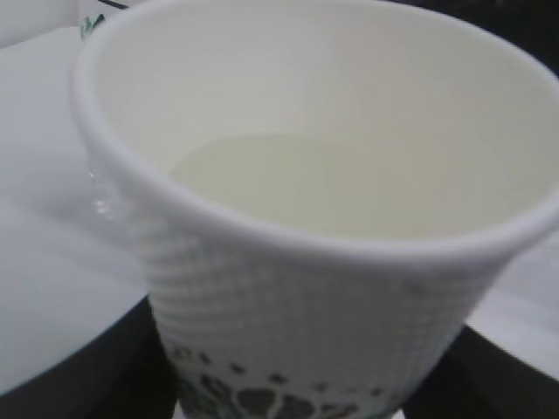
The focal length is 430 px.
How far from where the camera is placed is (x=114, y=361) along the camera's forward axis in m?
0.073

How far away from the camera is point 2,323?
0.194 m

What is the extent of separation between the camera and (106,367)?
71 millimetres

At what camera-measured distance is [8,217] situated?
241 mm

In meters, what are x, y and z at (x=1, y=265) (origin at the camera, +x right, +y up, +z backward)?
(-0.141, -0.034, -0.216)

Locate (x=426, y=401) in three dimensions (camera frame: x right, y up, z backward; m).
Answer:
(0.028, -0.039, -0.082)

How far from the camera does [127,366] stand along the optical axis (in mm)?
72

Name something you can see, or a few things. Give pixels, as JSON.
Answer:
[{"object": "paper cup", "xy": [314, 262]}, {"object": "water", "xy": [289, 179]}]

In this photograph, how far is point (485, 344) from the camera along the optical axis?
7.7 centimetres

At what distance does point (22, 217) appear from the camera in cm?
24.4

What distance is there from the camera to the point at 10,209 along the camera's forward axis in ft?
0.807
